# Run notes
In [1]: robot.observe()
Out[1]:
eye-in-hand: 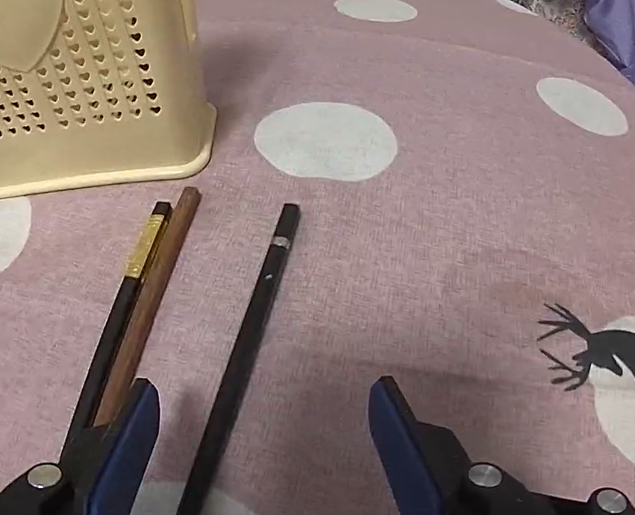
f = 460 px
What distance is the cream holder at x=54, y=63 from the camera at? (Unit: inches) 5.9 inches
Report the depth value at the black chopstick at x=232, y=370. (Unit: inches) 5.7 inches
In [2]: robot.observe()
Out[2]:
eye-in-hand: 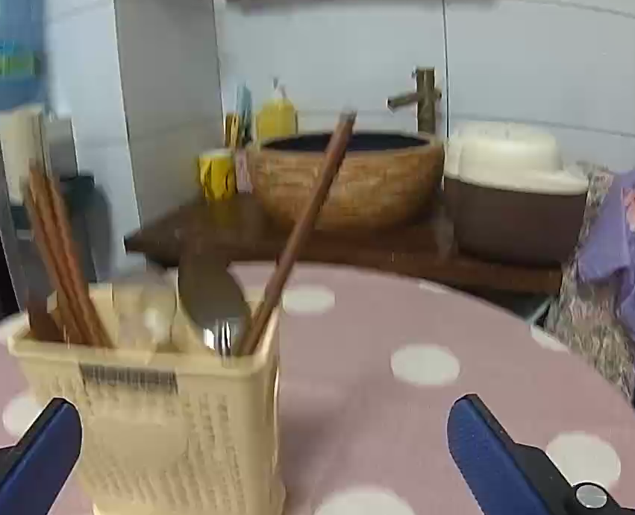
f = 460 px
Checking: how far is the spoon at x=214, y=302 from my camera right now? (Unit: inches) 9.6 inches
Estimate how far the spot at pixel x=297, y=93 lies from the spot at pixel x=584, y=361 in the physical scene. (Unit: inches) 36.5 inches
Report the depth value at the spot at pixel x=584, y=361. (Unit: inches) 16.5 inches
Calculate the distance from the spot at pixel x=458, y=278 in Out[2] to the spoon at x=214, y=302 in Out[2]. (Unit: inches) 19.9 inches
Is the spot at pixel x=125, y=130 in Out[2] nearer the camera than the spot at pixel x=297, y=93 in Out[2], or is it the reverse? The spot at pixel x=125, y=130 in Out[2]
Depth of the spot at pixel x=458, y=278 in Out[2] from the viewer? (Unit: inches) 26.5 inches
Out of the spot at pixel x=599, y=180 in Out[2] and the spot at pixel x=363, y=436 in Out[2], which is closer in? The spot at pixel x=363, y=436 in Out[2]
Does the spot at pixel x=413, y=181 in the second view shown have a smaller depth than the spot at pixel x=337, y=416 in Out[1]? No
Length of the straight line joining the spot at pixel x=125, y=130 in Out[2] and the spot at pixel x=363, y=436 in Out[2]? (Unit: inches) 29.5 inches
